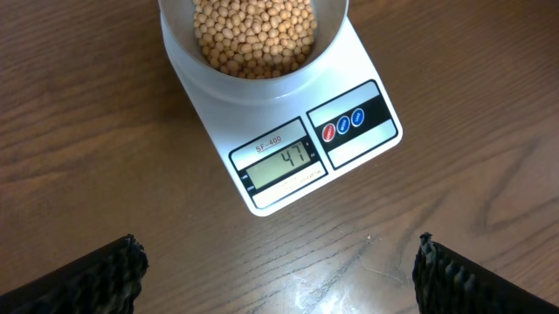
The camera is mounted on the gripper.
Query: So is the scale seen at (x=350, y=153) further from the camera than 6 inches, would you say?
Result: Yes
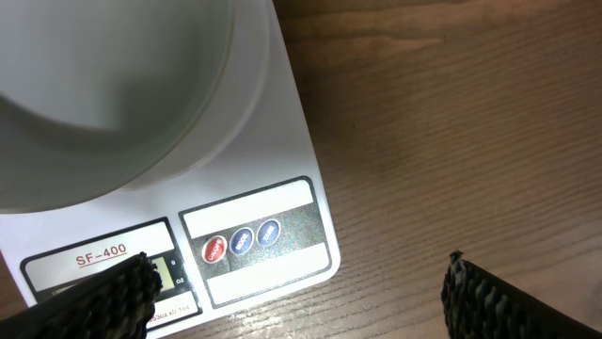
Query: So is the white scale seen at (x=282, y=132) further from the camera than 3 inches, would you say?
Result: Yes
